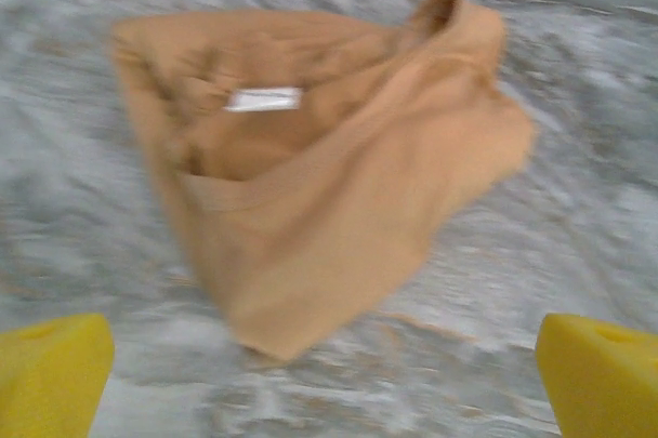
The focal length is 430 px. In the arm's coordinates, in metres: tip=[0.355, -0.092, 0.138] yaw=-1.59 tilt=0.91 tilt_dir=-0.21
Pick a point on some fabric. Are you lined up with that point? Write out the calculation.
Fabric: pixel (305, 210)
Where the gripper would land if it went straight down: (271, 356)
Error right in the picture ~ 0.008 m
Error up in the picture ~ 0.054 m
Picture right, in the arm's axes = (cos(yaw), sin(yaw)) = (cos(-1.59), sin(-1.59)) = (-0.019, -1.000)
Picture up, in the arm's axes = (-sin(yaw), cos(yaw)) = (1.000, -0.019)
Move = error right * picture right + error up * picture up = 0.008 * (-0.019, -1.000) + 0.054 * (1.000, -0.019) = (0.054, -0.009) m
New position = tip + move = (0.355, -0.092) + (0.054, -0.009) = (0.409, -0.101) m
Distance to move = sqrt(0.054**2 + (-0.009)**2) = 0.055 m
Lined up (within 0.02 m)? 0.055 >= 0.02, so no
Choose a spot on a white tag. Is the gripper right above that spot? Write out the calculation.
White tag: pixel (248, 100)
Where the gripper would land if it went straight down: (271, 356)
Error right in the picture ~ -0.019 m
Error up in the picture ~ 0.100 m
Picture right, in the arm's axes = (cos(yaw), sin(yaw)) = (cos(-1.59), sin(-1.59)) = (-0.019, -1.000)
Picture up, in the arm's axes = (-sin(yaw), cos(yaw)) = (1.000, -0.019)
Move = error right * picture right + error up * picture up = -0.019 * (-0.019, -1.000) + 0.100 * (1.000, -0.019) = (0.100, 0.017) m
New position = tip + move = (0.355, -0.092) + (0.100, 0.017) = (0.455, -0.075) m
Distance to move = sqrt(0.100**2 + 0.017**2) = 0.101 m
Lined up (within 0.02 m)? 0.101 >= 0.02, so no
